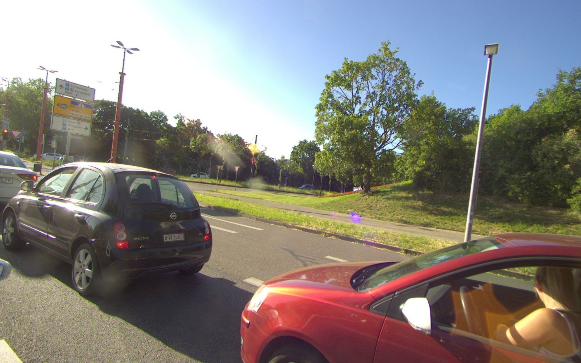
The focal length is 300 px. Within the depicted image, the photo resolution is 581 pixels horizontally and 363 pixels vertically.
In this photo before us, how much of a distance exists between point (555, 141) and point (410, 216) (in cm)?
833

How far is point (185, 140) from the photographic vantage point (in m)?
75.7

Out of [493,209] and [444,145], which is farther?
[444,145]

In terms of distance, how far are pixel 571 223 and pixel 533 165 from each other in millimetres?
4805

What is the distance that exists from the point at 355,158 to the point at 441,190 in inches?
239

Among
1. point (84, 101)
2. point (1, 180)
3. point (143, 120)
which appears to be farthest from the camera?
point (143, 120)

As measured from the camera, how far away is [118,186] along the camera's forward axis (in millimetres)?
3693

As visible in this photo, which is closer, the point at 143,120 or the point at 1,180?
the point at 1,180

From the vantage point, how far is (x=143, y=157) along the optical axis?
225 ft

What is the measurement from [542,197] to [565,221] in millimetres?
2336

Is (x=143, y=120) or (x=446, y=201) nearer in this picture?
(x=446, y=201)

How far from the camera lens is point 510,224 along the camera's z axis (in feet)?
49.2

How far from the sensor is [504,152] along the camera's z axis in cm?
2024

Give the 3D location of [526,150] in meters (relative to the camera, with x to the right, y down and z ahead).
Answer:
(14.03, -2.26, 17.84)

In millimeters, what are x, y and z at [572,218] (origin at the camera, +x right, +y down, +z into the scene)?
(13854, 1371, 14758)

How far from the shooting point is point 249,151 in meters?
77.6

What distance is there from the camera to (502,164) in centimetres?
1833

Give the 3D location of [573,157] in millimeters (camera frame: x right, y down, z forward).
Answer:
(15283, -1681, 16181)

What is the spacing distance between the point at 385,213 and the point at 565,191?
9.21 m

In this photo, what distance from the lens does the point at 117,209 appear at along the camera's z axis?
3.41m

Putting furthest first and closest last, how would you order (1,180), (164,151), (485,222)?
(164,151)
(485,222)
(1,180)

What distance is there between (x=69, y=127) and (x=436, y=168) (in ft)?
81.5

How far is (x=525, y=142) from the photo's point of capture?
63.1ft
